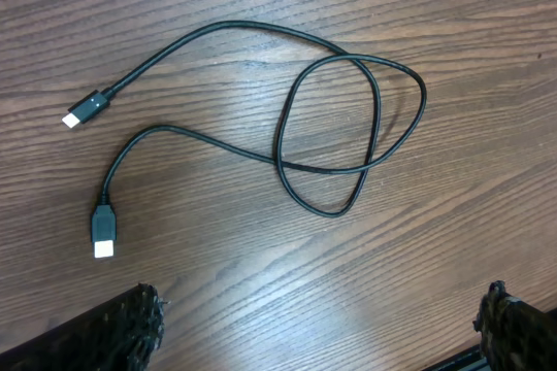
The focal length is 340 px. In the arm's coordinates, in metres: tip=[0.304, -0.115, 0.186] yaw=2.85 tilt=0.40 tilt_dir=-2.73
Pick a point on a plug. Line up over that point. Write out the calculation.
Plug: at (103, 217)
Going straight down, the gripper lands at: (250, 179)
Error right in the image: about -0.107 m
Error up in the image: about -0.022 m
Image right, in the arm's axes = (cos(yaw), sin(yaw)) = (cos(2.85), sin(2.85)) = (-0.958, 0.287)
Image up, in the arm's axes = (-sin(yaw), cos(yaw)) = (-0.287, -0.958)
Move = error right * image right + error up * image up = -0.107 * (-0.958, 0.287) + (-0.022) * (-0.287, -0.958) = (0.109, -0.010) m
Goal = tip + move = (0.304, -0.115) + (0.109, -0.010) = (0.413, -0.125) m
Distance to move = sqrt(0.109^2 + (-0.010)^2) = 0.109 m
Lined up already (within 0.02 m)? 0.109 >= 0.02, so no
